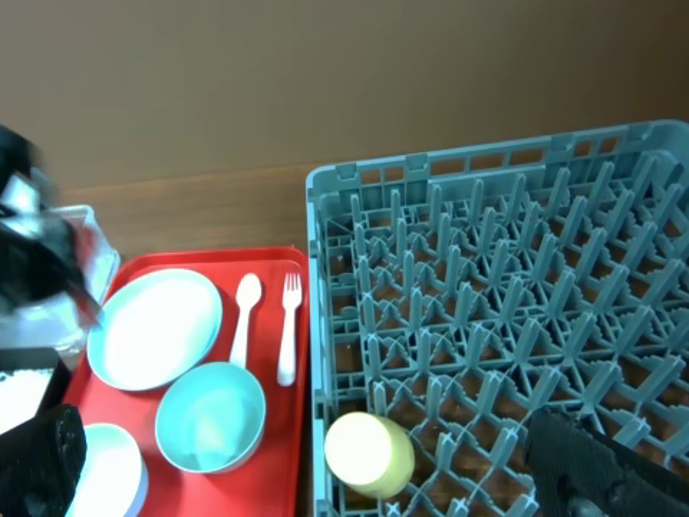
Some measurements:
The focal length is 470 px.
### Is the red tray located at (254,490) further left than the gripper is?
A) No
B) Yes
B) Yes

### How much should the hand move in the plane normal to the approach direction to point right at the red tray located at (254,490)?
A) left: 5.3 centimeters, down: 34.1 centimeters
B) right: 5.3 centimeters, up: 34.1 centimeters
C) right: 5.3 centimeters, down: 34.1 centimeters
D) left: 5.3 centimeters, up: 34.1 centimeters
A) left: 5.3 centimeters, down: 34.1 centimeters

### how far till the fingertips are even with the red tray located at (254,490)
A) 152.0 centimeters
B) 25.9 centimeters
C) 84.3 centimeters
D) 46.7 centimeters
B) 25.9 centimeters

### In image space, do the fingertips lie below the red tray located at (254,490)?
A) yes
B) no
B) no

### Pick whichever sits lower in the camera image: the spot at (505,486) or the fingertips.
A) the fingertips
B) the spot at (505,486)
B) the spot at (505,486)

